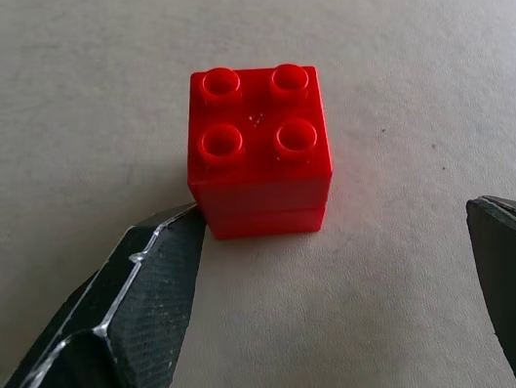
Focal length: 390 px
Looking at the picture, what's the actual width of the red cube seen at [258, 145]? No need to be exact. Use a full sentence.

To fit around the red cube seen at [258, 145], the fingers should spread 29 mm.

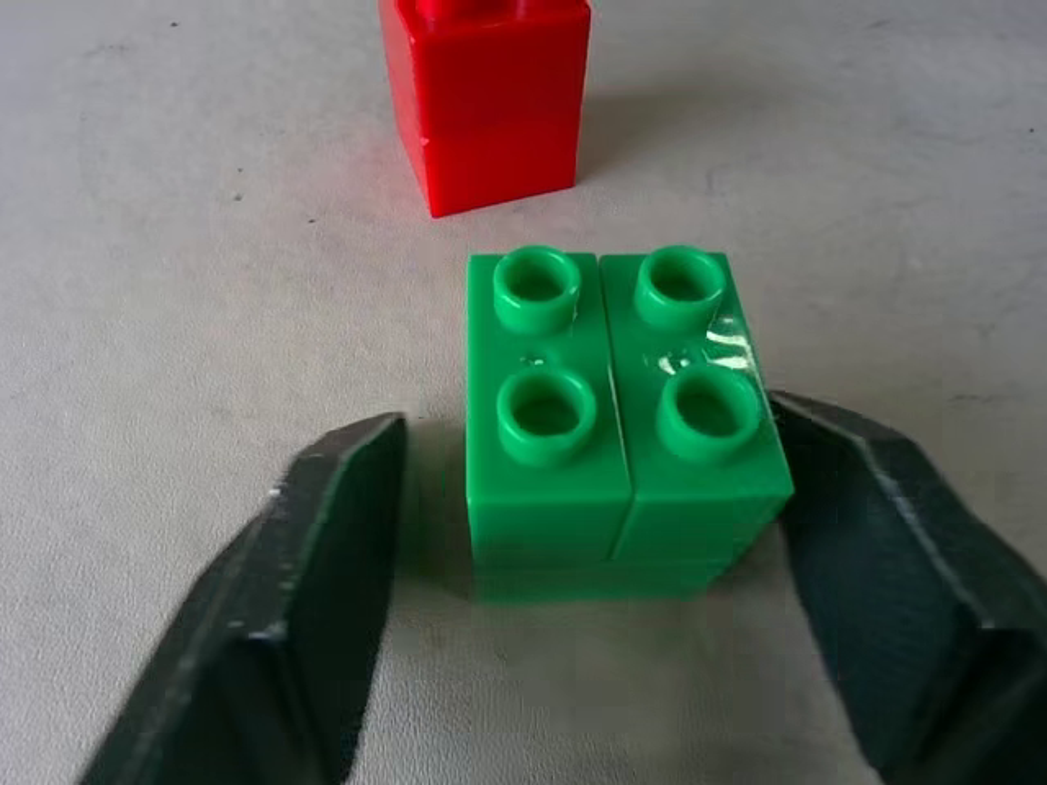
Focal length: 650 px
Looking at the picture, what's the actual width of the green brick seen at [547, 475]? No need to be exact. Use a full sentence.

To fit around the green brick seen at [547, 475], the fingers should spread 17 mm.

